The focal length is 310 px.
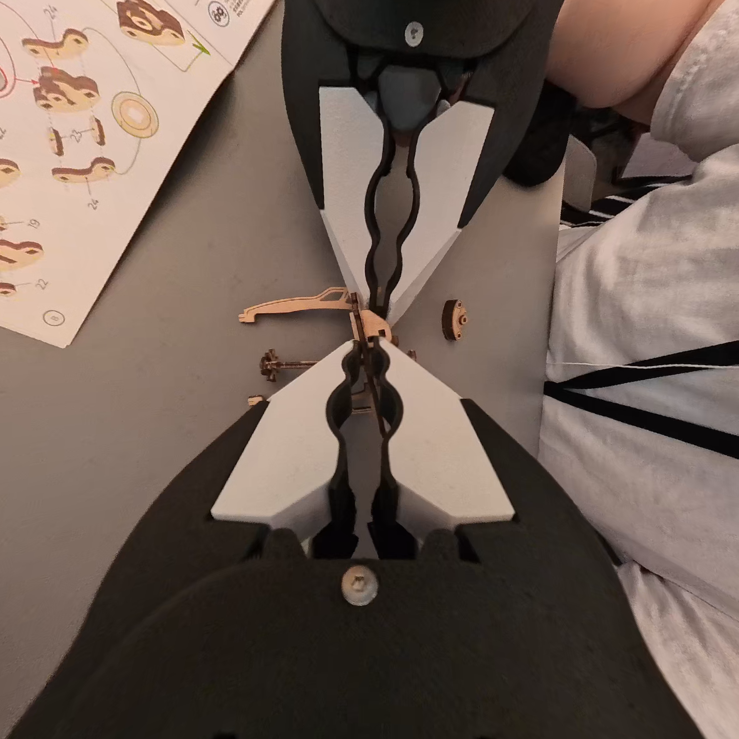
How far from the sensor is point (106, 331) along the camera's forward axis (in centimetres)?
13.8

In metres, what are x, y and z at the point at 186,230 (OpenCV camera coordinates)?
(-0.088, -0.067, 0.149)

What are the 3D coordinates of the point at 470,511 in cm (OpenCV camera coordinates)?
(2.1, 3.0, 6.5)

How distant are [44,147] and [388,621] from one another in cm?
18.6

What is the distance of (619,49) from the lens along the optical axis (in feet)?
0.711

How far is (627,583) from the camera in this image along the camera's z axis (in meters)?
0.260

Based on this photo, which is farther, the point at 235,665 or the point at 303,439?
the point at 303,439

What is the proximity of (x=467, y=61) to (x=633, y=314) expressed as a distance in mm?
243

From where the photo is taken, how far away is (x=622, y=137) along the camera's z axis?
1.652 metres

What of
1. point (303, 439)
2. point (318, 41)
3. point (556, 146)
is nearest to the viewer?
point (303, 439)

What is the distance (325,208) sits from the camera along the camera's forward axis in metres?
0.134

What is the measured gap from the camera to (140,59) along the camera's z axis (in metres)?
0.122

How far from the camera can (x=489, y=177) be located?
0.399 feet

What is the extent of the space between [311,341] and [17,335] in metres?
0.125

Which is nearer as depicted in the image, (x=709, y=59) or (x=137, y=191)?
(x=137, y=191)

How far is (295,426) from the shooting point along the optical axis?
8.6 centimetres

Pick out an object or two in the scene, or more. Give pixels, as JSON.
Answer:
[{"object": "thin dark wooden strip", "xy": [370, 383]}]

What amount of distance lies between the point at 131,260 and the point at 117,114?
5.5 centimetres
